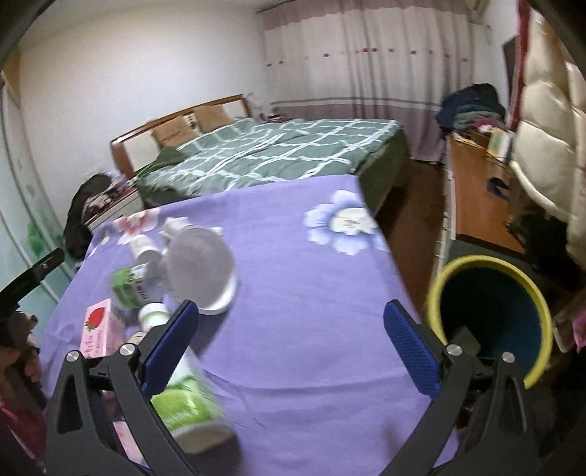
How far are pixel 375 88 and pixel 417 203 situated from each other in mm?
1674

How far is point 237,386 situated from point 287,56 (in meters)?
3.701

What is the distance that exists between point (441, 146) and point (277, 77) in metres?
2.556

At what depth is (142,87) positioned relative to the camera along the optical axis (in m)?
1.620

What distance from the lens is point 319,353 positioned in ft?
0.585

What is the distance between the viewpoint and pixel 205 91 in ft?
7.376

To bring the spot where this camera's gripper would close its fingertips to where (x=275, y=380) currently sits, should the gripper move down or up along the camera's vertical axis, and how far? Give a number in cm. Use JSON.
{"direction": "down", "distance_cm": 8.2}

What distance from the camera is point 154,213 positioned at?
427 mm

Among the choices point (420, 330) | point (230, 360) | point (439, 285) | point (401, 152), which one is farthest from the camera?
point (401, 152)

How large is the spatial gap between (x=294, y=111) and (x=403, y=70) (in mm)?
1754

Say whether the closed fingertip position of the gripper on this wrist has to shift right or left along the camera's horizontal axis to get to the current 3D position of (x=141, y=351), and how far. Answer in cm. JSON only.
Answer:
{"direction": "left", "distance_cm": 5.7}

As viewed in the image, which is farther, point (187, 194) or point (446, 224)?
point (187, 194)

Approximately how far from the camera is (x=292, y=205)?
369 mm

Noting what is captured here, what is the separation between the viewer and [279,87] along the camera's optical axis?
9.545 feet

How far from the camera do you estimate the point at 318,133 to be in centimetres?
160.3

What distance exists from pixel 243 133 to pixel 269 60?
173.7cm

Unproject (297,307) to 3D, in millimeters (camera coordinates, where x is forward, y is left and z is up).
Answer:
(223, -8, -69)

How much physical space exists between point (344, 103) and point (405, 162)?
115.6cm

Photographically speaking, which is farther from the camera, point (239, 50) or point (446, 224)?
point (239, 50)

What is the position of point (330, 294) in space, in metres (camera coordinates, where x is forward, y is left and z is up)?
(0.228, -0.042, -0.057)

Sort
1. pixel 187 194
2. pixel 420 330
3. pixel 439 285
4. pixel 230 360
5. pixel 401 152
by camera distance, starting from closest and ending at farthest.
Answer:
1. pixel 420 330
2. pixel 230 360
3. pixel 439 285
4. pixel 187 194
5. pixel 401 152

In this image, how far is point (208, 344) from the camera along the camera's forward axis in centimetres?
19.8

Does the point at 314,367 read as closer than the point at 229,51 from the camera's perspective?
Yes

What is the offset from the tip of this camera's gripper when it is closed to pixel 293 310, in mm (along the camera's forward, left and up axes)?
(91, -2, -35)

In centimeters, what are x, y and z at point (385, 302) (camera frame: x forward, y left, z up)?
(20.6, -9.5, -6.4)

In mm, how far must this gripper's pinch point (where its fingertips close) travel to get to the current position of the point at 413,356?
76

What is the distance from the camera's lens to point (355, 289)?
227mm
